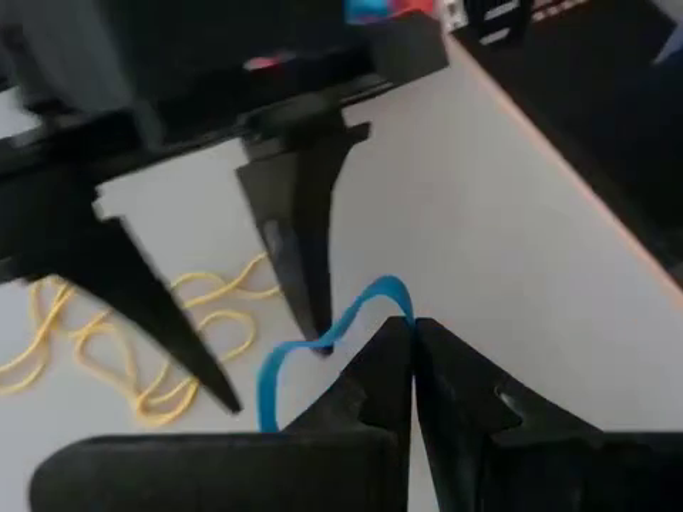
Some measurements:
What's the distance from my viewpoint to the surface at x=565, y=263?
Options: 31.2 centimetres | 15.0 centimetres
31.2 centimetres
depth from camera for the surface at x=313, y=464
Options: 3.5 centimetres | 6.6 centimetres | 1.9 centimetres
3.5 centimetres
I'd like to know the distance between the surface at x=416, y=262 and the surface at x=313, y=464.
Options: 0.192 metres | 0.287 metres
0.287 metres
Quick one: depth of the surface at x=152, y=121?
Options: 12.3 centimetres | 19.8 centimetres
12.3 centimetres
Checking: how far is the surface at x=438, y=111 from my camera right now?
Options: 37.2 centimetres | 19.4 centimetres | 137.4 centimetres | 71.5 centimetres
37.2 centimetres
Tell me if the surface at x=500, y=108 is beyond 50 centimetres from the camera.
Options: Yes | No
No
